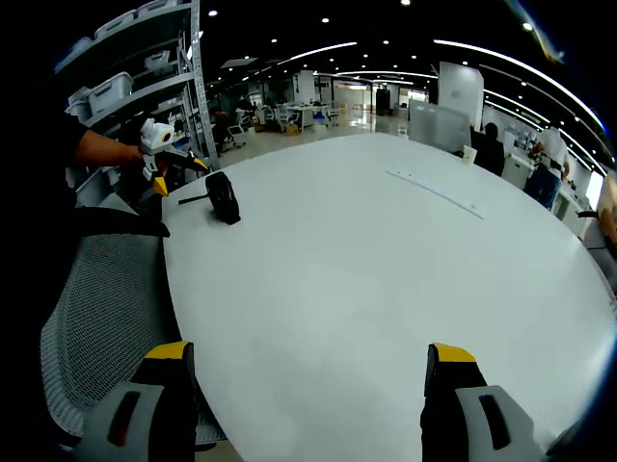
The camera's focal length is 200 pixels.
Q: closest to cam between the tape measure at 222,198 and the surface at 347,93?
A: the tape measure at 222,198
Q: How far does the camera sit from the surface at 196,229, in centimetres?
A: ~36.2 centimetres
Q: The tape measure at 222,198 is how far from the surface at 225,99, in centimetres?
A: ~598.3 centimetres
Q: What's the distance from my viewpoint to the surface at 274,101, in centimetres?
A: ~478.8 centimetres
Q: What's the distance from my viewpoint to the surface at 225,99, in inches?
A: ~167.5 inches
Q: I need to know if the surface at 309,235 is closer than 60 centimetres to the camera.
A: yes
